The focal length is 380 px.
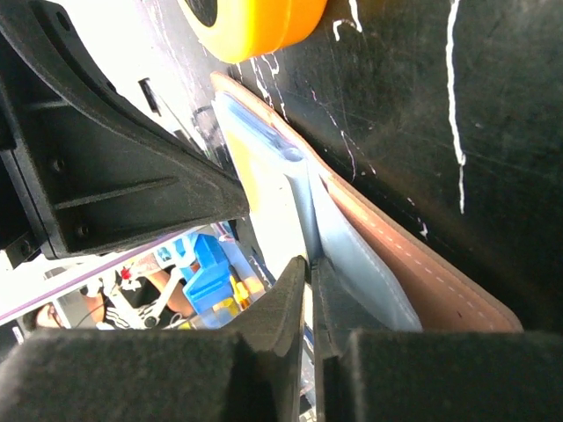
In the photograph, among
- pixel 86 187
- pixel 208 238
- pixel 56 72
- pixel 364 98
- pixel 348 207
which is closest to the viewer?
pixel 364 98

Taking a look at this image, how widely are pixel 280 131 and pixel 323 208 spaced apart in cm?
3.3

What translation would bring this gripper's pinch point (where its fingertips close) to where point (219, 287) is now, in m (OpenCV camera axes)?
(-0.145, 0.149, 0.705)

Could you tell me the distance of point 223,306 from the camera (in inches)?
33.77

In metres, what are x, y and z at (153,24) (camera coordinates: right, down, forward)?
(-0.095, -0.140, 0.293)

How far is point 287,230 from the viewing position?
15.0 centimetres

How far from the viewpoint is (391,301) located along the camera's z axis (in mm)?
96

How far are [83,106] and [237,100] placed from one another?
59 millimetres

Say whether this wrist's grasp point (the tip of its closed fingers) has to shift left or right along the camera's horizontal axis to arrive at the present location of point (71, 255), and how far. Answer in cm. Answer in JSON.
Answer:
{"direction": "left", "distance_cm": 9.9}

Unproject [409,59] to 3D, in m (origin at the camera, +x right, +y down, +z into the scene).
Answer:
(0.021, -0.025, 0.062)

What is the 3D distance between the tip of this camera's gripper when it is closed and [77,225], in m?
0.10

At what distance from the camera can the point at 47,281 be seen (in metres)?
0.79

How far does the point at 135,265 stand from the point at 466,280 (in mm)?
1103

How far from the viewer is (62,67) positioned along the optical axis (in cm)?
15.2

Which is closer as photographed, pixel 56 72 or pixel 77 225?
pixel 56 72

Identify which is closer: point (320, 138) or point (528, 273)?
point (528, 273)

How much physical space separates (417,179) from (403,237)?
1.6 cm

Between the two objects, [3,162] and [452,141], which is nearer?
[452,141]

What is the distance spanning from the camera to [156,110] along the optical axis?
0.72 m

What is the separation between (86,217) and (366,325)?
142 mm

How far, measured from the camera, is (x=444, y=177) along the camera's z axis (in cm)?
6.7

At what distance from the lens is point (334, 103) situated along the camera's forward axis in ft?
0.30

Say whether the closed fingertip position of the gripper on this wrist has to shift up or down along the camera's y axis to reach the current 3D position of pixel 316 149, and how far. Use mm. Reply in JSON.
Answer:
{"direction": "up", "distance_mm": 39}

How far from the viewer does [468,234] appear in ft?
0.22

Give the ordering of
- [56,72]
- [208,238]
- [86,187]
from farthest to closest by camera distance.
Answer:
[208,238] > [86,187] > [56,72]

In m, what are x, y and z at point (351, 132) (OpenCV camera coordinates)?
(0.017, -0.019, 0.091)

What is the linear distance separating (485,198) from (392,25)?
33mm
